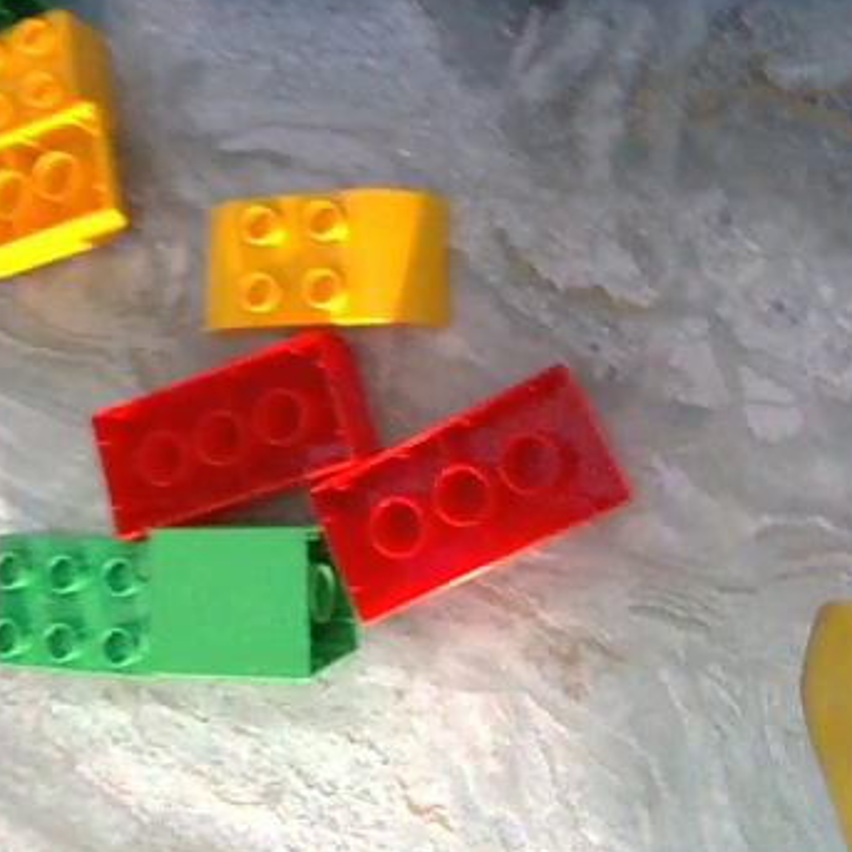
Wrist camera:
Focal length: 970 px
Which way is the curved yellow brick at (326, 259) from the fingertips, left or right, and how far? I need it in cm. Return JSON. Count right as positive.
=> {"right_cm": -1.1}
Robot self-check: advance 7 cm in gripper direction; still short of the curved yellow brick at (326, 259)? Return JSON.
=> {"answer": true}
